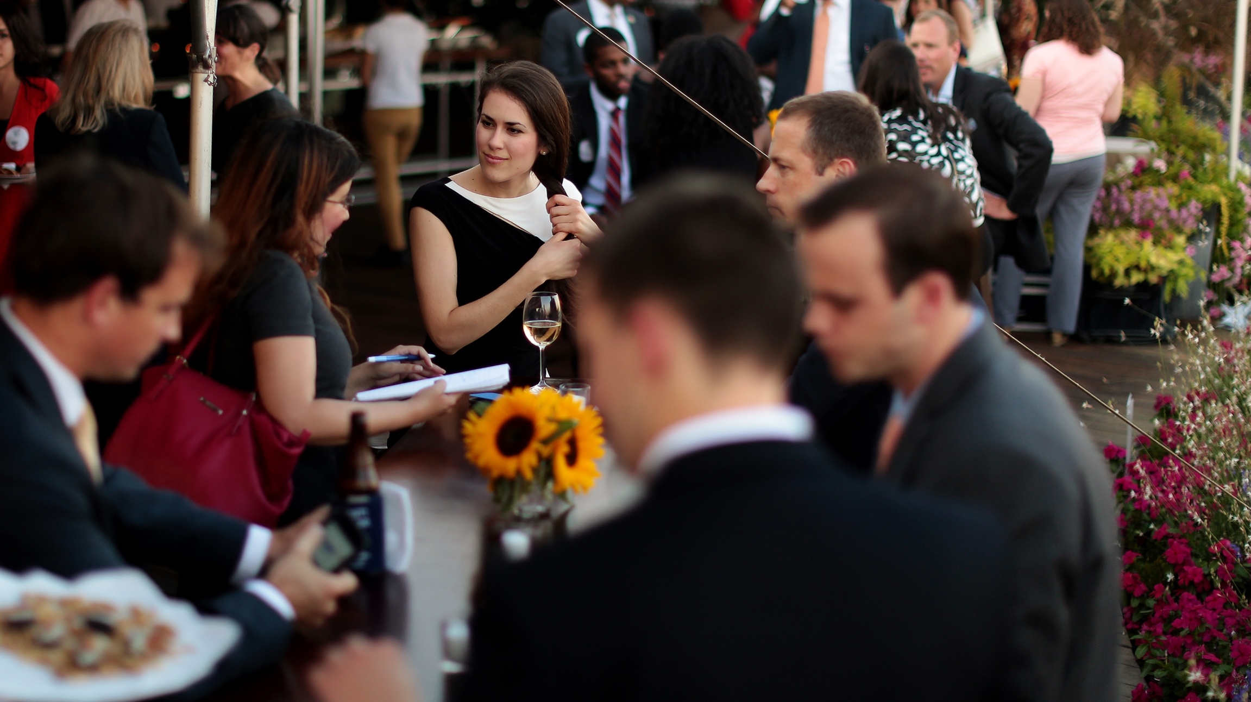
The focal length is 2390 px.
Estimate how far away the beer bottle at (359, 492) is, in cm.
343.2
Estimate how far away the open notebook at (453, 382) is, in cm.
489.8
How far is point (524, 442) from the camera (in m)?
3.91
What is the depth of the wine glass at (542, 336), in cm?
553.5
